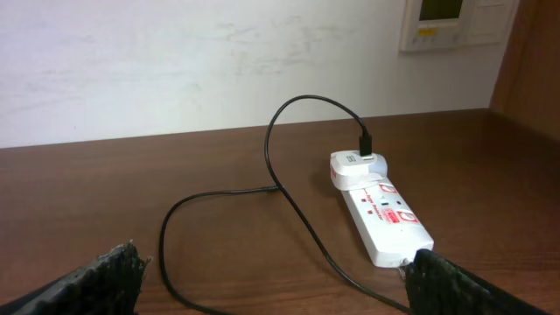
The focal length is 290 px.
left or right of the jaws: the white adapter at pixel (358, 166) right
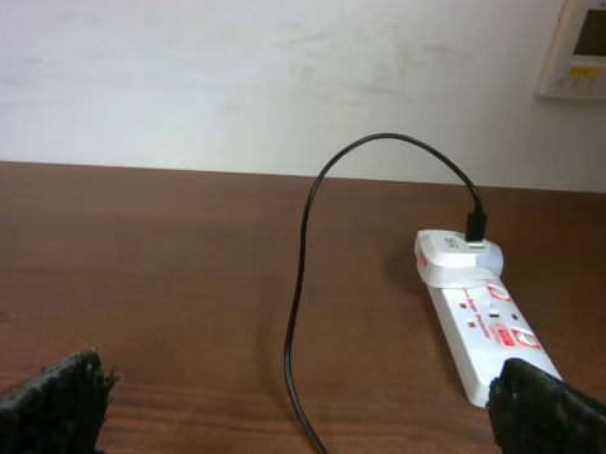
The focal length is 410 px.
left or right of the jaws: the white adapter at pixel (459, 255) right
